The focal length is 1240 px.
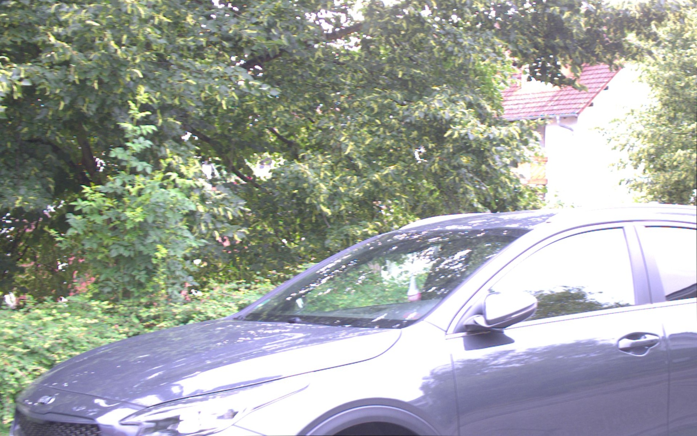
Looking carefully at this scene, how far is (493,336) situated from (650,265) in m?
1.09

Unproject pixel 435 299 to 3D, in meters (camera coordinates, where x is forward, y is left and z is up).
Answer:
(6.38, -0.46, -0.44)

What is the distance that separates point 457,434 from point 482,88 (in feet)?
20.9

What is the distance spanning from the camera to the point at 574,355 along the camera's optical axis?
4858 mm

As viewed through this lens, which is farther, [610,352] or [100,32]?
[100,32]

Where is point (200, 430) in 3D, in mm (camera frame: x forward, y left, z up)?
(4244, 498, -734)

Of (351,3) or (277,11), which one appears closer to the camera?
(277,11)

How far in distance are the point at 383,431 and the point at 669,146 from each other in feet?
55.5

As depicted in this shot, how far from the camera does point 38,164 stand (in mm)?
9705

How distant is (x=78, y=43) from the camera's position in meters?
8.40

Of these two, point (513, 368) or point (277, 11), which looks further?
point (277, 11)

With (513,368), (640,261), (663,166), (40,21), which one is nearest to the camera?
(513,368)

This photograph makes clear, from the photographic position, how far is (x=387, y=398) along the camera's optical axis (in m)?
4.37

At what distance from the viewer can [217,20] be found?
929 centimetres

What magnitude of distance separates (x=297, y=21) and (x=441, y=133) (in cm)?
141

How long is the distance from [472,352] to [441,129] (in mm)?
5165

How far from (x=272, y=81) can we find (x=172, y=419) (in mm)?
5741

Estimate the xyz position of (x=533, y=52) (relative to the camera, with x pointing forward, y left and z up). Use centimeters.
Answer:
(1016, -153, 131)

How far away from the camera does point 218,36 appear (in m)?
9.25

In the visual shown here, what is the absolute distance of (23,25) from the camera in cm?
825

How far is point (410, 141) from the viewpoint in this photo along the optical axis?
972 cm

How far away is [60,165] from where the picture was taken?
1014cm

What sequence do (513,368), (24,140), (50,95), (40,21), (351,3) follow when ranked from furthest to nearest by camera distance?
(351,3) → (24,140) → (40,21) → (50,95) → (513,368)
